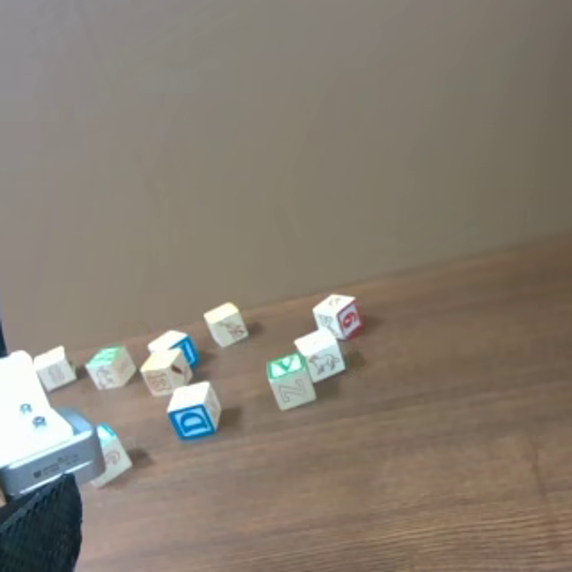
1. Tell the distance of the fingers tips to the white cube at <317, 345>. Measure in cm. Return JSON.
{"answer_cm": 38.4}
